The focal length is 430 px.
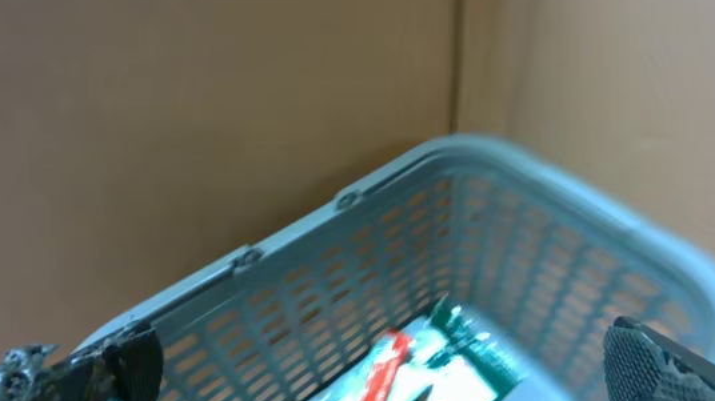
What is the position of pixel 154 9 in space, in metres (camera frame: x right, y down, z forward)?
(-0.150, -0.141, 0.325)

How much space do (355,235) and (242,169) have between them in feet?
0.430

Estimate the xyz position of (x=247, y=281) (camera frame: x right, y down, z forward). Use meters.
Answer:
(-0.091, 0.067, 0.368)

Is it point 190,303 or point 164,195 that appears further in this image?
point 164,195

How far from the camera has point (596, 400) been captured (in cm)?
43.7

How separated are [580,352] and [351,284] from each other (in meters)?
0.246

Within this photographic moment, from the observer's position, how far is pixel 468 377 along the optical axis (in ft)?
1.635

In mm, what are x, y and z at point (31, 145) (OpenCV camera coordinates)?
(-240, -41, 332)

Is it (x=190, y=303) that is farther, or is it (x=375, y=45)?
(x=375, y=45)

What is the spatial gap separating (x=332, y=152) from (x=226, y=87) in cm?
14.5

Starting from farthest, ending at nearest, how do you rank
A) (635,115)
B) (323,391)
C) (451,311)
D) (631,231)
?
1. (451,311)
2. (323,391)
3. (635,115)
4. (631,231)

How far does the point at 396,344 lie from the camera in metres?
0.524

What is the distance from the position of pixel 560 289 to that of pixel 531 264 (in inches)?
1.48

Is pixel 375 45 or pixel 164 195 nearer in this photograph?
pixel 164 195

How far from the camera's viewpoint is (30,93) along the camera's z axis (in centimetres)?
31.4

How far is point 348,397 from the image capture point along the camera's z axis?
0.486 meters

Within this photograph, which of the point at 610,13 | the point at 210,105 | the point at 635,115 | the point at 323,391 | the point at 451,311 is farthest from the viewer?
the point at 451,311

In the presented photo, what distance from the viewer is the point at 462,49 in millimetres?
515

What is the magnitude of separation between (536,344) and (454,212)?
18.3 centimetres

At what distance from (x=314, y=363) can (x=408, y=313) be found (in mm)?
132

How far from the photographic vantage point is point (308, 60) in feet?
1.359

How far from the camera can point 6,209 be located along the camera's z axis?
1.138 feet

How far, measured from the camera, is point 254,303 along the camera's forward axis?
0.387 metres
